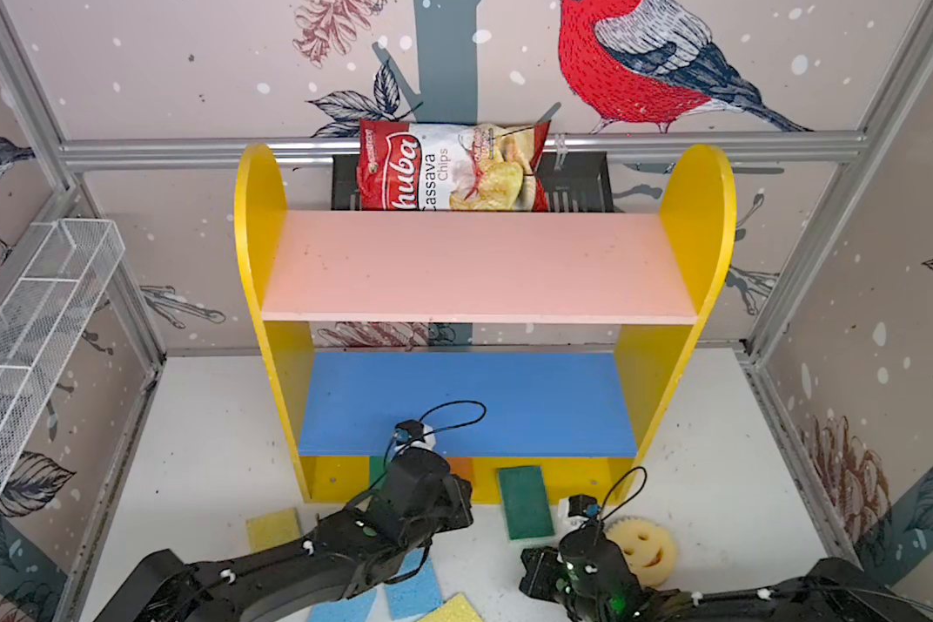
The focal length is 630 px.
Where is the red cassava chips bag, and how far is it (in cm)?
(403, 167), 88.4 cm
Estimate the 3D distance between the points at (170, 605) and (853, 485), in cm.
101.9
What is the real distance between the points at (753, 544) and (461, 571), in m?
0.45
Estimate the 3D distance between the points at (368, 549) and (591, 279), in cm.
41.0
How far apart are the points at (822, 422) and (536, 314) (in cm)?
69.0
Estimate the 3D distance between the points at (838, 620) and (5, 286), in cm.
98.3
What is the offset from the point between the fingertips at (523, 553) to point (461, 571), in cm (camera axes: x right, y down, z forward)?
-9.0, 3.0, 1.3
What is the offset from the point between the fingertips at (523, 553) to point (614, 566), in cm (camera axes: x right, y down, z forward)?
6.7, -3.7, -21.9
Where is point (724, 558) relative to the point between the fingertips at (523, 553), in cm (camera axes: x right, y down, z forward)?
30.8, 1.5, 2.8
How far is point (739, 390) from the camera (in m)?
1.19
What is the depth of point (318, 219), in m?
0.83
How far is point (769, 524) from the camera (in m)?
0.99
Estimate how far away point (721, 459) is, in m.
1.07
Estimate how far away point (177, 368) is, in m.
1.25
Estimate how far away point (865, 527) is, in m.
0.98
